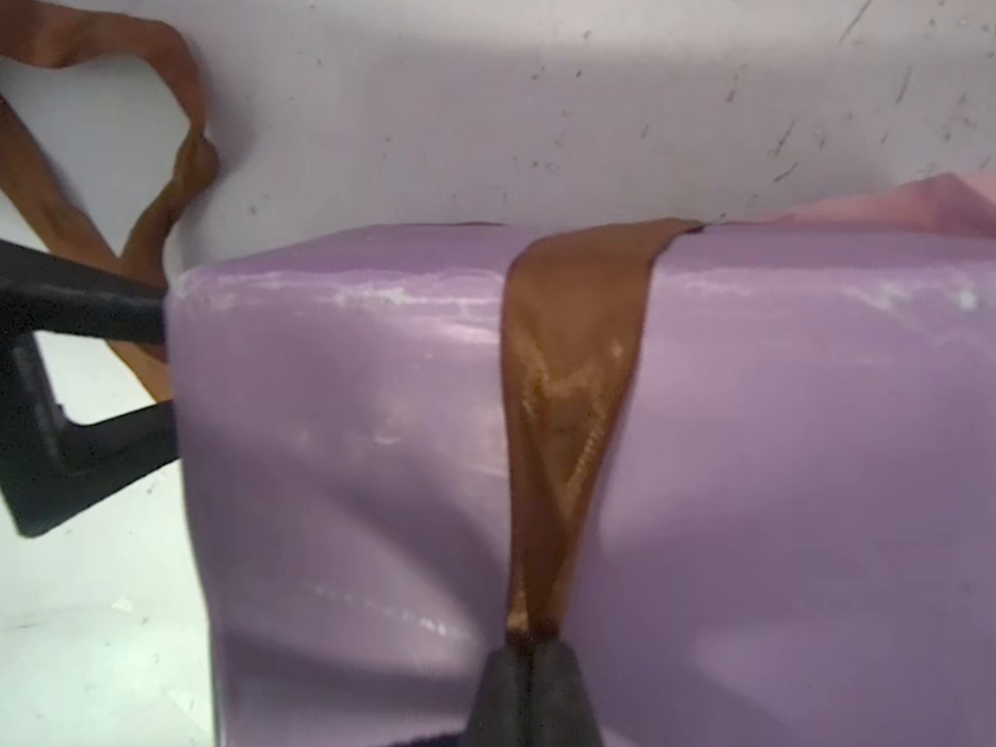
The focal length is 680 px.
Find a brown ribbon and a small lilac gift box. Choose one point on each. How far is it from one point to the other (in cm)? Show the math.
Brown ribbon: pixel (28, 30), depth ≈ 21.4 cm
Small lilac gift box: pixel (812, 617), depth ≈ 8.8 cm
Gap in the image plane ≈ 22.8 cm
Depth gap = 21.4 − 8.8 = 12.6 cm
Distance = √(gap in the image plane² + depth gap²) = √(22.8² + 12.6²) = 26.0 cm
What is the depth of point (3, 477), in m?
0.147
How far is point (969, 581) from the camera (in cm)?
8.2
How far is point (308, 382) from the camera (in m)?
0.108
